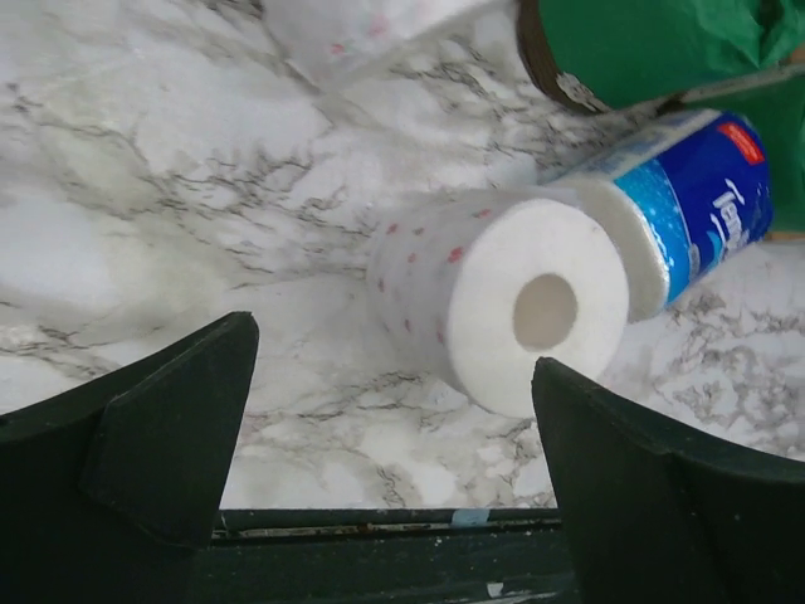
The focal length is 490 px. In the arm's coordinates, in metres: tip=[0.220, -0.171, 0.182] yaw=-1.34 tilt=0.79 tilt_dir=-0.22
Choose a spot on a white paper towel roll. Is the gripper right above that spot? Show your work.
White paper towel roll: pixel (491, 282)
Spot straight below the gripper: (283, 294)
Gap right in the image ≈ 0.074 m
Gap up in the image ≈ 0.016 m
Image right, in the arm's axes = (cos(yaw), sin(yaw)) = (cos(-1.34), sin(-1.34)) = (0.229, -0.973)
Image up, in the arm's axes = (-sin(yaw), cos(yaw)) = (0.973, 0.229)
Move = gap right · image right + gap up · image up = 0.074 · (0.229, -0.973) + 0.016 · (0.973, 0.229) = (0.033, -0.068) m
New position = tip + move = (0.220, -0.171) + (0.033, -0.068) = (0.253, -0.239) m
Length of the move = √(0.033² + (-0.068)²) = 0.076 m
Lined up (within 0.02 m)? 0.076 ≥ 0.02, so no
